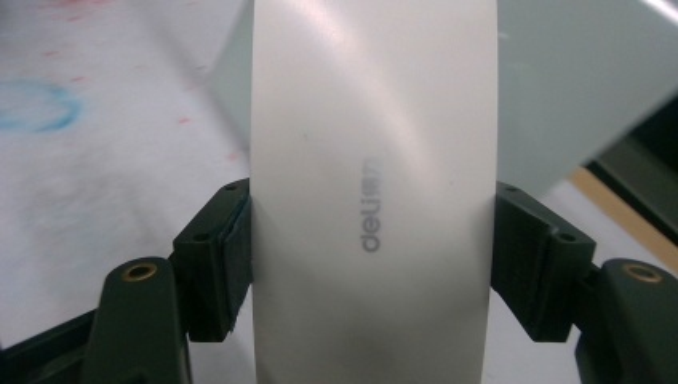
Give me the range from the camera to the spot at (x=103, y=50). Approx. 25.4 cm.
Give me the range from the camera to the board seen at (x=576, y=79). Approx. 13.6 cm.
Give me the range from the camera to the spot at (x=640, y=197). Approx. 133.0 cm.
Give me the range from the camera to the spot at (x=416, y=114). Approx. 8.6 cm.
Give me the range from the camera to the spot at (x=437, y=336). Approx. 9.1 cm.
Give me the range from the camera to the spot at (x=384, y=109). Approx. 8.6 cm.
